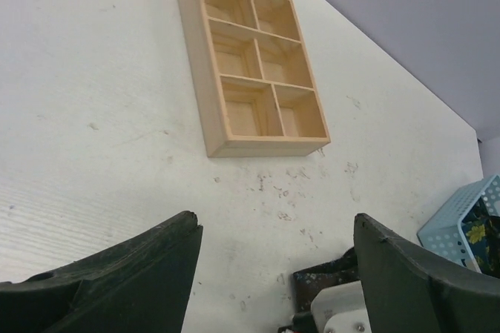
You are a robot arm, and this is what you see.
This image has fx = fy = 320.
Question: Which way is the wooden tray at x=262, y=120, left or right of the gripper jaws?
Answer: Aligning the TCP with the wooden tray at x=262, y=120 requires a shift to the left.

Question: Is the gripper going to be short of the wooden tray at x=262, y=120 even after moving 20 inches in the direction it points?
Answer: no

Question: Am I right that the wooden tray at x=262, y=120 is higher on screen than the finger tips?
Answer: Yes.

